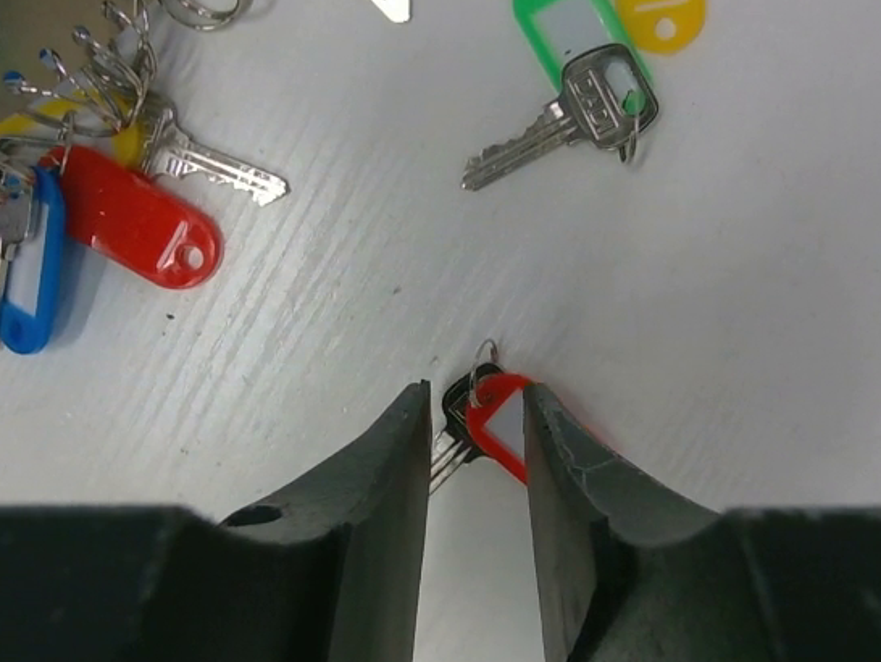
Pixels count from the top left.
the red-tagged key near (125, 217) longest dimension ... 43 mm
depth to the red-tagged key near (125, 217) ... 159 mm
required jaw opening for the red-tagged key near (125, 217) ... 22 mm
